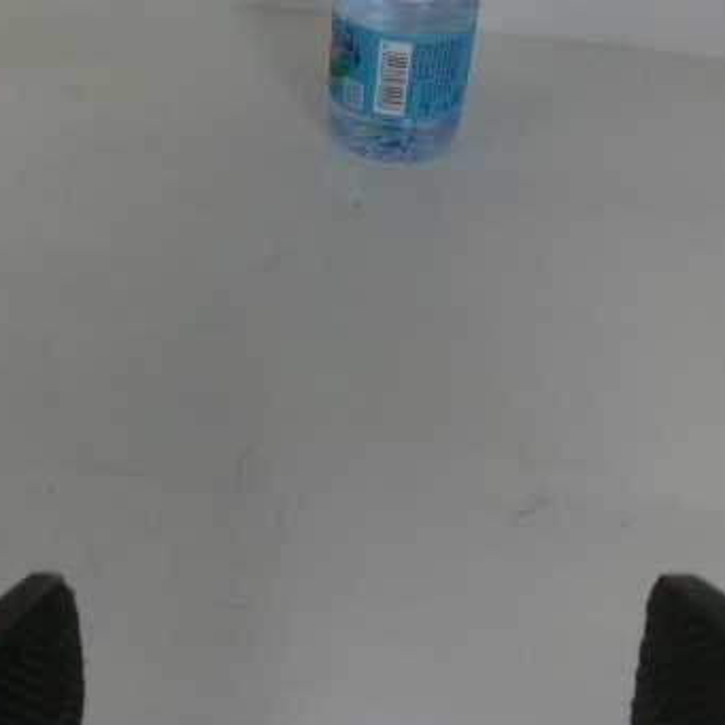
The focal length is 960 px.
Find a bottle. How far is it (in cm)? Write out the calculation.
Pixel: (402, 41)
Edge pixels: (330, 80), (466, 80)
Apparent size = 466 − 330 = 136 px
Physical size ≈ 6.4 cm
Distance from the camera = focal length × physical size / apparent size = 960 × 6.4 / 136 = 45.2 cm
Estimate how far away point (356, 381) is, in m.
0.346
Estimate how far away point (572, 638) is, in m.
0.271
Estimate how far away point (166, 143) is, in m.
0.466
